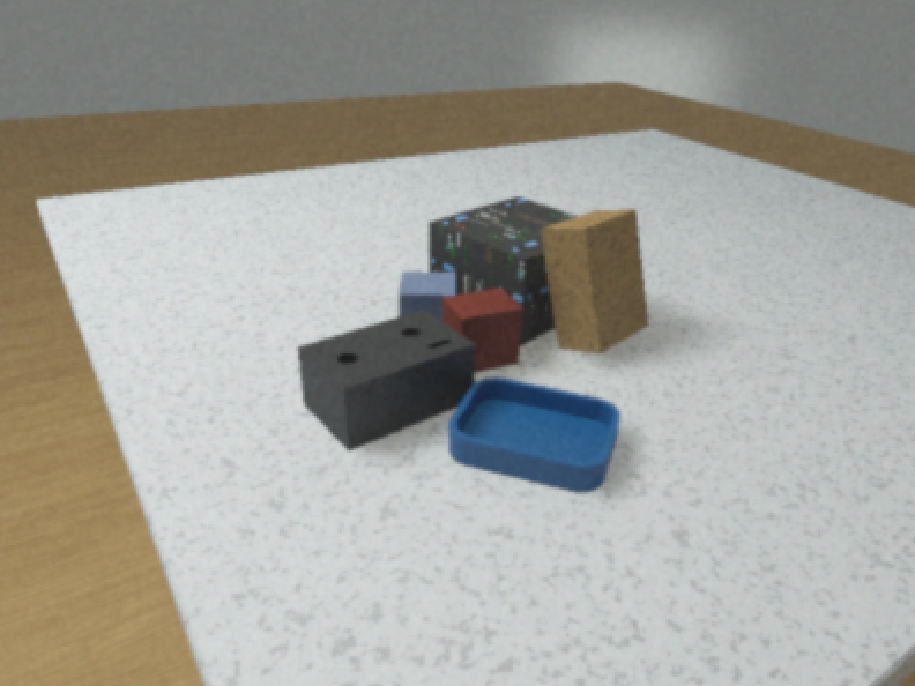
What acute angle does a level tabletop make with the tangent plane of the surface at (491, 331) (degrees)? About 90°.
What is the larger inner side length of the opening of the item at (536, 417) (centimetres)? About 9.3 cm.
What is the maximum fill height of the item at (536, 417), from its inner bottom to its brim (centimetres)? About 1.6 cm.
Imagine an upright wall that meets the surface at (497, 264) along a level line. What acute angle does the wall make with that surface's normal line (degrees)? About 89°.
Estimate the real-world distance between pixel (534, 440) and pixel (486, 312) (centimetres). About 10.8 cm.
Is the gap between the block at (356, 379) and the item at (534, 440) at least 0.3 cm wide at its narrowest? Yes.
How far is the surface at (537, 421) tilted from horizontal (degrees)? About 1°.
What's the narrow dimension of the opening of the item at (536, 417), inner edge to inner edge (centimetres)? About 6.7 cm.
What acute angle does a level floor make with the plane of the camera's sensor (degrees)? About 61°.
